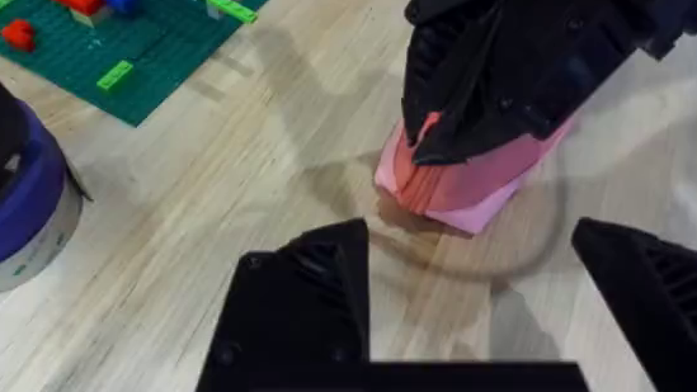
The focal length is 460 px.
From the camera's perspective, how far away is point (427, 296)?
0.269 metres

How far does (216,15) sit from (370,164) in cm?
13.3

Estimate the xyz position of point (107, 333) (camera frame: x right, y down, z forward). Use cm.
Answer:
(-12.1, 6.9, 23.7)

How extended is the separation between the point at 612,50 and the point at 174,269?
233 millimetres

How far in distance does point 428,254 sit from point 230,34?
216 millimetres

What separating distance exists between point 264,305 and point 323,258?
0.101ft

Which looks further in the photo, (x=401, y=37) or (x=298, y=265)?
(x=401, y=37)

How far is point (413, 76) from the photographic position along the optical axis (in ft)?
0.750

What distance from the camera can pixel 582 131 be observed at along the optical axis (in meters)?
0.351

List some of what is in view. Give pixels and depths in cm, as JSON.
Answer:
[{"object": "blue tape roll", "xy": [1, 194], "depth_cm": 20.7}, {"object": "bag", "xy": [465, 188], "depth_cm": 26.5}, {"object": "green brick baseplate", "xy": [116, 29], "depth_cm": 32.7}]

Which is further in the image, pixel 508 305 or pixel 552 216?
pixel 552 216

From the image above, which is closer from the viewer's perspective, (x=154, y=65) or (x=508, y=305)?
(x=508, y=305)

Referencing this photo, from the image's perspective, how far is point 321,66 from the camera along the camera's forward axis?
0.345m

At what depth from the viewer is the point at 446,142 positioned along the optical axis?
210mm

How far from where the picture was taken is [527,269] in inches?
11.27

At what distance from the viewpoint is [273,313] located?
0.457 feet

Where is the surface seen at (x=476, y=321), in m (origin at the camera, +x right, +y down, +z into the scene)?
(0.075, 0.073, 0.265)

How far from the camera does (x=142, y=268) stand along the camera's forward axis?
0.835ft
